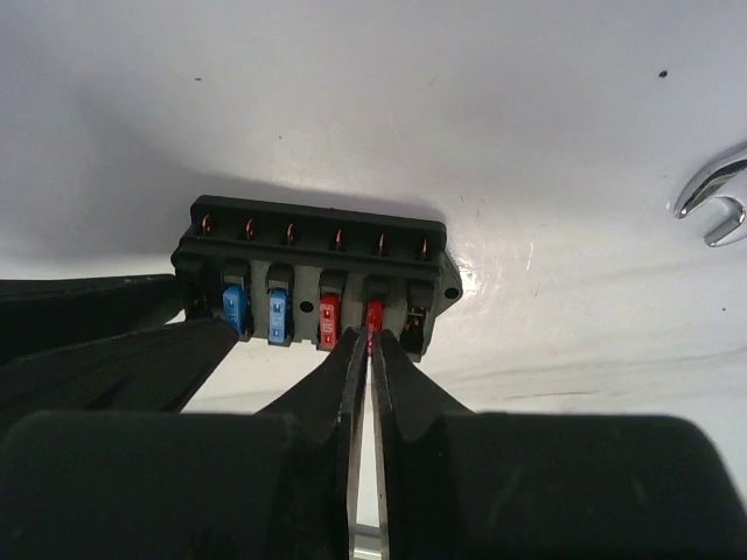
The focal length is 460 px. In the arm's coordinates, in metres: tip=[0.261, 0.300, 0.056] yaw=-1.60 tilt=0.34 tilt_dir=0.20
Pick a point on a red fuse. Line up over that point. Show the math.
Red fuse: at (330, 302)
Spot straight below the gripper: (362, 323)
Offset right in the image ≈ -0.010 m
Offset up in the image ≈ 0.009 m
Image right, in the arm's axes = (cos(yaw), sin(yaw)) = (cos(-1.60), sin(-1.60)) = (-0.029, -1.000)
Image up, in the arm's axes = (-sin(yaw), cos(yaw)) = (1.000, -0.029)
Move = offset right × image right + offset up × image up = -0.010 × (-0.029, -1.000) + 0.009 × (1.000, -0.029) = (0.009, 0.010) m
New position = tip + move = (0.261, 0.300) + (0.009, 0.010) = (0.270, 0.310) m
Distance to move = √(0.009² + 0.010²) = 0.013 m
Lined up already (within 0.02 m)? 0.013 < 0.02, so yes
